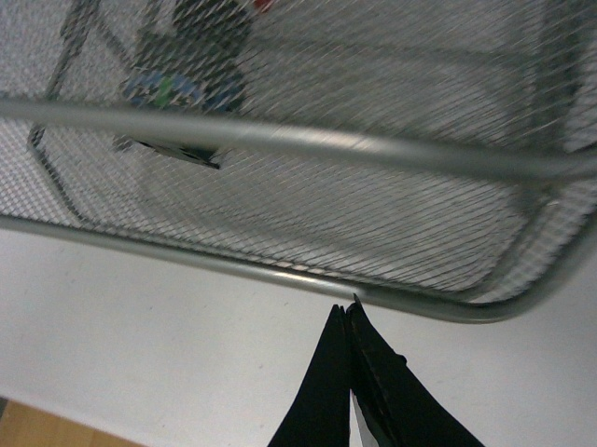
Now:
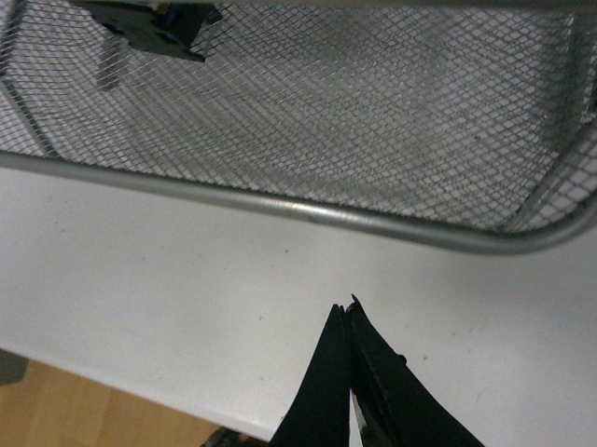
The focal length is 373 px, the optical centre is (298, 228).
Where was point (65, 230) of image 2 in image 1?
[75, 280]
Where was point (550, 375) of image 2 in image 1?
[528, 421]
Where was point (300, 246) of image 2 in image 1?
[299, 298]
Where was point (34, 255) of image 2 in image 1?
[42, 304]
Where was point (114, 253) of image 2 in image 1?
[122, 303]
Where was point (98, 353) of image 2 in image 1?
[102, 401]
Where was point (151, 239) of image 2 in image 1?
[158, 290]
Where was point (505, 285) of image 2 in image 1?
[484, 336]
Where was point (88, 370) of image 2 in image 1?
[91, 418]
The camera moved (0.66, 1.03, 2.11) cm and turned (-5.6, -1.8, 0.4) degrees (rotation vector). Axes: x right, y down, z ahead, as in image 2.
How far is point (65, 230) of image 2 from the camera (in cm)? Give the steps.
Match in image 1: (75, 280)
Lens distortion: small
Corrected for the turn = (75, 280) rotated by (5.6, 1.8, -0.4) degrees = (93, 244)
Disparity in x = 93 - 65 = 28 px
Pixels from centre = 93 - 298 = -205 px
Depth = (focal length * move right - pixels from centre * move ahead) / disparity = (373 * 0.66 - (-205) * 2.11) / 28 = (246.18 - (-432.55)) / 28 = 678.73 / 28 = 24.2 cm
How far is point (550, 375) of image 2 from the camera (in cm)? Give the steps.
Match in image 1: (528, 421)
Lens distortion: small
Corrected for the turn = (528, 421) rotated by (5.6, 1.8, -0.4) degrees = (535, 379)
Disparity in x = 535 - 550 = -15 px
Pixels from centre = 535 - 298 = 237 px
Depth = (focal length * move right - pixels from centre * move ahead) / disparity = (373 * 0.66 - 237 * 2.11) / (-15) = (246.18 - 500.07) / (-15) = -253.89 / (-15) = 16.9 cm
